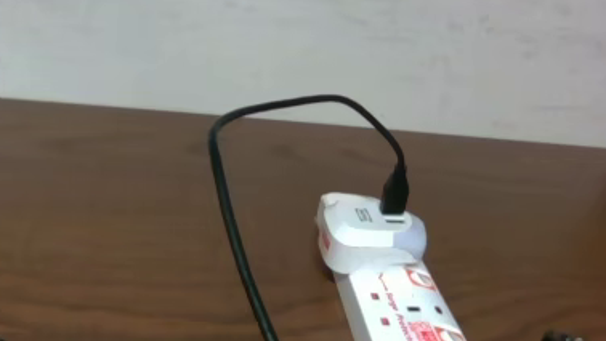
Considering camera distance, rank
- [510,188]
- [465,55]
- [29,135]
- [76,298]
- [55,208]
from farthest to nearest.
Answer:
1. [465,55]
2. [510,188]
3. [29,135]
4. [55,208]
5. [76,298]

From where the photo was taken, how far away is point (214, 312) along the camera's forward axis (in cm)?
32.7

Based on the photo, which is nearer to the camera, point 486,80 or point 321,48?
point 321,48

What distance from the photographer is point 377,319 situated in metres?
0.318

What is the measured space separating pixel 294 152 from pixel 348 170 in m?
0.060

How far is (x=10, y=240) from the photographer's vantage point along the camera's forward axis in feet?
1.168

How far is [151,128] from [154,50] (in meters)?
0.092

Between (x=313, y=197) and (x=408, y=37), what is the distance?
0.821ft

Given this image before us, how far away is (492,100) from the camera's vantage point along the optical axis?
0.671 meters

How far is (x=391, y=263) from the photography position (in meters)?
0.358

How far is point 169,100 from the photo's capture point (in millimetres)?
602

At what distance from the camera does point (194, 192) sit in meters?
0.450

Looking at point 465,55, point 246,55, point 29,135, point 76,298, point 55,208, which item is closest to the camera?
point 76,298

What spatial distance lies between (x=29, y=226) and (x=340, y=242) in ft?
0.766

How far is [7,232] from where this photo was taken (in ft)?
1.190

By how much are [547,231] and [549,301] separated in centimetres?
10.1

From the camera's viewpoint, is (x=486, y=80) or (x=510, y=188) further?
(x=486, y=80)

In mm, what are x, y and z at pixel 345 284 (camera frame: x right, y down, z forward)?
(28, 77, 354)

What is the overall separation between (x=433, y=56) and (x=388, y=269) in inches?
13.79

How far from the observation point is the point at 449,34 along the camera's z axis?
619 millimetres

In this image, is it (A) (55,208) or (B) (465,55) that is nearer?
(A) (55,208)

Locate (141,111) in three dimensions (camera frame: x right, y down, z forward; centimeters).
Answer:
(-18.6, -6.8, 58.7)

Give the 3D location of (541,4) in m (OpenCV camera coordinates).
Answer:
(0.265, -0.186, 0.619)
